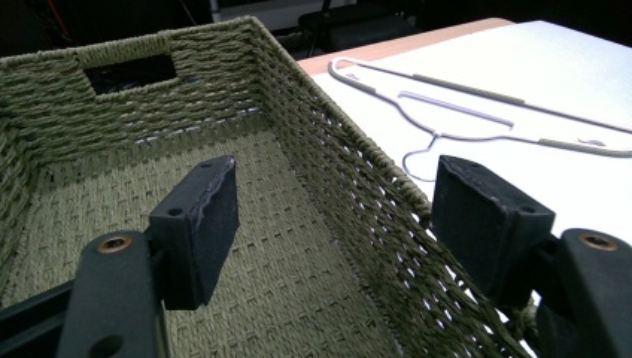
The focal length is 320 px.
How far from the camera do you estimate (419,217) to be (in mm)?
156

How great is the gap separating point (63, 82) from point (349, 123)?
286 millimetres

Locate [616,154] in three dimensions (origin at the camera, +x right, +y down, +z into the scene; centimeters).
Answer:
(32.9, -2.7, 35.3)

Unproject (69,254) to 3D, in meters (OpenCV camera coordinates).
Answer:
(-0.208, 0.063, 0.270)

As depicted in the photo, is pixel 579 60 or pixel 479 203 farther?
pixel 579 60

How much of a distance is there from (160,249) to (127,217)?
26.3 centimetres

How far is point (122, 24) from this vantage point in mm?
1533

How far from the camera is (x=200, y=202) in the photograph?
3.18 inches

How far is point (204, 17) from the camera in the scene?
1676 mm

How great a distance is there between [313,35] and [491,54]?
823mm

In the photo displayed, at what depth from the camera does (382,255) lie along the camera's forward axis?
0.206m

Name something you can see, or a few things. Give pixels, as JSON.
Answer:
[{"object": "hanger", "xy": [477, 112]}]

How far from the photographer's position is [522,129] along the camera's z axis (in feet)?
1.274

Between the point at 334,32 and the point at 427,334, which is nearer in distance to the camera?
the point at 427,334

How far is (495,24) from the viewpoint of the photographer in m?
0.659

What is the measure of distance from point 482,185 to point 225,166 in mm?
74

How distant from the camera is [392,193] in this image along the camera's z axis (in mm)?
173

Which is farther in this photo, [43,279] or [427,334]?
[43,279]
